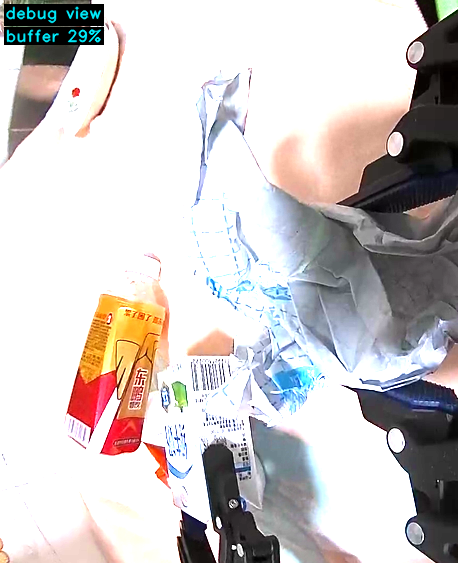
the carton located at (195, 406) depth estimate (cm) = 18.5
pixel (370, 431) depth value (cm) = 16.4
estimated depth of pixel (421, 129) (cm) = 6.1
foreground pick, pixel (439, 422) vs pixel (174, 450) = pixel (439, 422)
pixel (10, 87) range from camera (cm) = 42.5
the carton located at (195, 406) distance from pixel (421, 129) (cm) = 17.8
